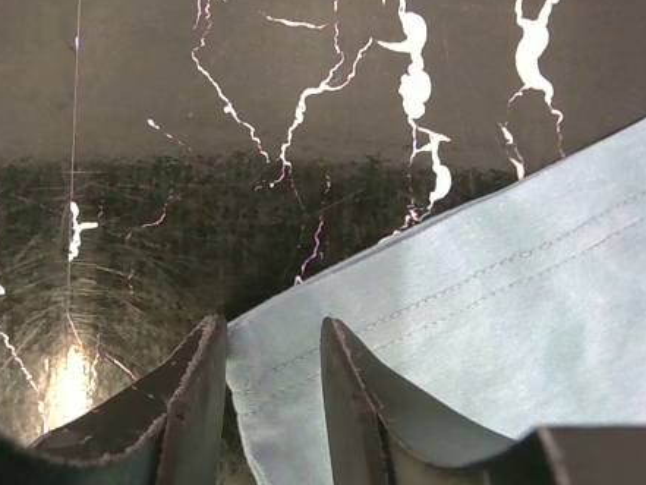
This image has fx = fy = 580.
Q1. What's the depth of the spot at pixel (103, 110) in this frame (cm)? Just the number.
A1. 15.5

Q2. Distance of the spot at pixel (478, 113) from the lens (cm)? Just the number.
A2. 16.4

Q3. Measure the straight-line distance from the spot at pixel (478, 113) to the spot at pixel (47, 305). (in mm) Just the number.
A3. 131

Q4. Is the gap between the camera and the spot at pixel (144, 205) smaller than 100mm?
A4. No.

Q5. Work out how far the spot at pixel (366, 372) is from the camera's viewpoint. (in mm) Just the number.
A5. 105

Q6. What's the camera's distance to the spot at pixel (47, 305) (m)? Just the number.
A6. 0.154

